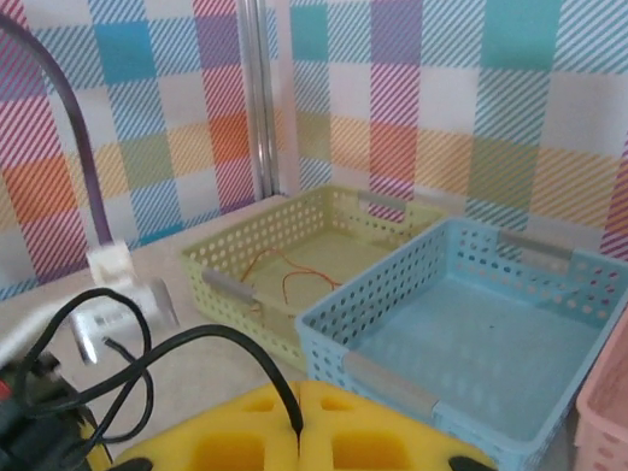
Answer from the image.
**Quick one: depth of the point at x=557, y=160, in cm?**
~58.0 cm

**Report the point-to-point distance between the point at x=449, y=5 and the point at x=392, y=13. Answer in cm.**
~8.8 cm

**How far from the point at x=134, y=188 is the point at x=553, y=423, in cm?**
~68.9 cm

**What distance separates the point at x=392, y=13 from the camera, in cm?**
~66.7 cm

